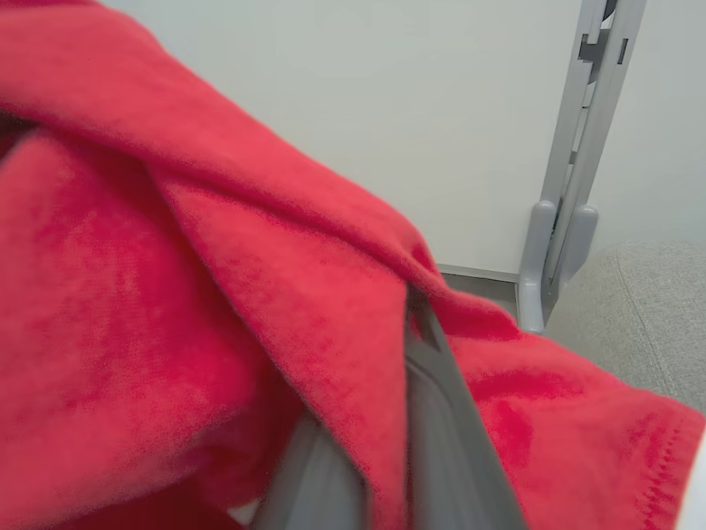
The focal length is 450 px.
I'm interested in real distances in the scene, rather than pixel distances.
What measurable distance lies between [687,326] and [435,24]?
0.536 m

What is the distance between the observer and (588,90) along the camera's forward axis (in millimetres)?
644

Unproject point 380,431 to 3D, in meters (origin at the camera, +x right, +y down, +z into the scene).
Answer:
(0.004, 0.024, 0.065)

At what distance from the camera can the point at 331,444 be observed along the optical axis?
0.214 ft

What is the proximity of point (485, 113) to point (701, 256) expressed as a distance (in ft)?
1.310

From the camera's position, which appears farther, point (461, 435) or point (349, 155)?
point (349, 155)

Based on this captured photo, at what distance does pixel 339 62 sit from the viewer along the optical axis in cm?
71.7

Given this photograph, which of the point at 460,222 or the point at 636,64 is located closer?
the point at 636,64

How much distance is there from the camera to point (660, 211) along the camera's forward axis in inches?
27.47

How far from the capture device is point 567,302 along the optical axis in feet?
1.588

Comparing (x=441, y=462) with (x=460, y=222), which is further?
(x=460, y=222)

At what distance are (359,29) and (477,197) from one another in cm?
34.2

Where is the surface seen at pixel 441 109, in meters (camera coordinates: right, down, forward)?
(0.145, -0.255, 0.714)

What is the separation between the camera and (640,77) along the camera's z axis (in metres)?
0.609

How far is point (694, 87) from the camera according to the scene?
1.952 feet

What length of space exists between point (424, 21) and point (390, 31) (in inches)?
2.10

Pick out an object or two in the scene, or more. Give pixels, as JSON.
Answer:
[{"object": "cloth", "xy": [65, 284]}]

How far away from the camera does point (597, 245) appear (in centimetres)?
75.6
